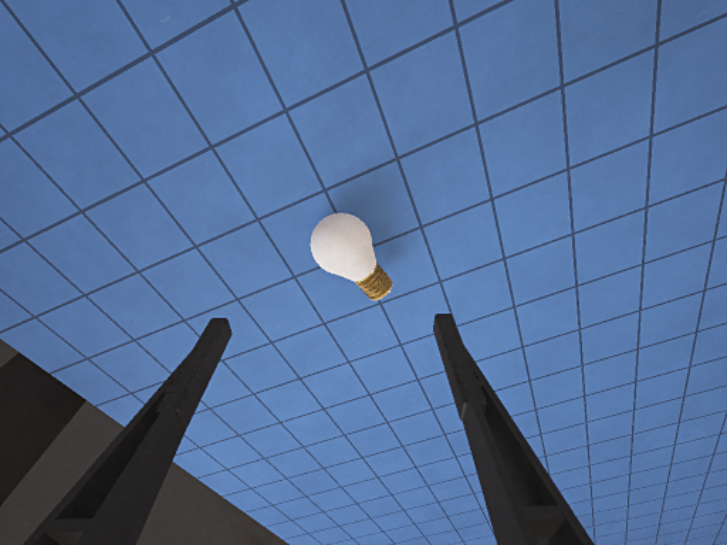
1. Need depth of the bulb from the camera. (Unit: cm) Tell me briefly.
Close to 15.1 cm.
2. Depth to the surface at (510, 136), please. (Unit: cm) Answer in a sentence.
It's about 15.6 cm away.
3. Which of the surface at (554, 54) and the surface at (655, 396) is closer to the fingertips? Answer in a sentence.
The surface at (554, 54), it's closer.
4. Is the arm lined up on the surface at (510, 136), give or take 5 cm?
No.
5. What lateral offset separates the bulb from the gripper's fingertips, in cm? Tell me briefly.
For the bulb: 0.6 cm to the right.
